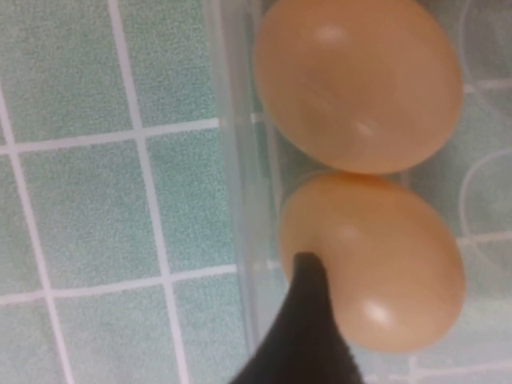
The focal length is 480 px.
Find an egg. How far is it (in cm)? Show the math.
Location: (358, 78)
Endpoints: (257, 86), (462, 86)
Apparent span = 462 - 257 = 205 px
True span ~ 4.8 cm
Depth = focal length * true span / apparent span = 480 * 4.8 / 205 = 11.2 cm
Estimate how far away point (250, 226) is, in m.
0.156
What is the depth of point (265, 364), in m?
0.067
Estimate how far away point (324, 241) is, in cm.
12.4
